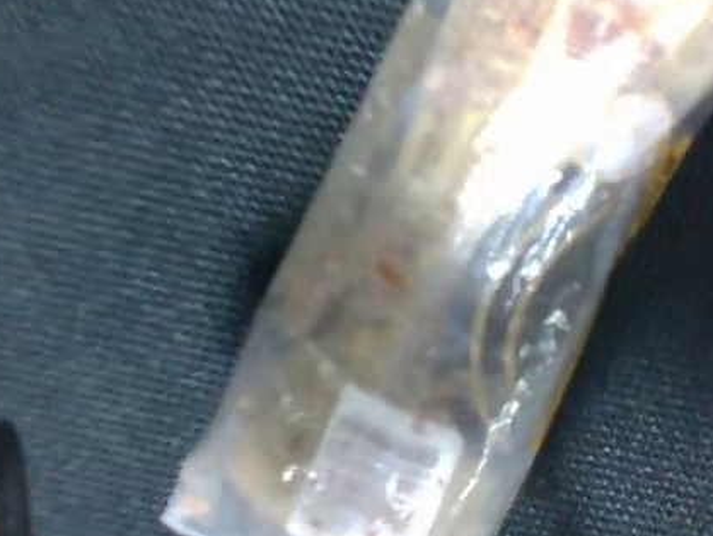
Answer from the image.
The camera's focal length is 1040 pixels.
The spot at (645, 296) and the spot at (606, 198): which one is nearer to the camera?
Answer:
the spot at (606, 198)
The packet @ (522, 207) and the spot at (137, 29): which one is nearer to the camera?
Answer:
the packet @ (522, 207)
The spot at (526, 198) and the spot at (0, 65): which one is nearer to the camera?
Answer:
the spot at (526, 198)
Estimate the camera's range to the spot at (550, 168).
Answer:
11.8 cm
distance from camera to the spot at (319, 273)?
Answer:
13.2 cm
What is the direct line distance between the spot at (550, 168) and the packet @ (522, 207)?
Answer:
0.5 cm
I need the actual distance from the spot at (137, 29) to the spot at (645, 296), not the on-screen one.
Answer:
8.4 cm
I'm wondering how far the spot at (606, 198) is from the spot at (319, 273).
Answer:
3.7 cm
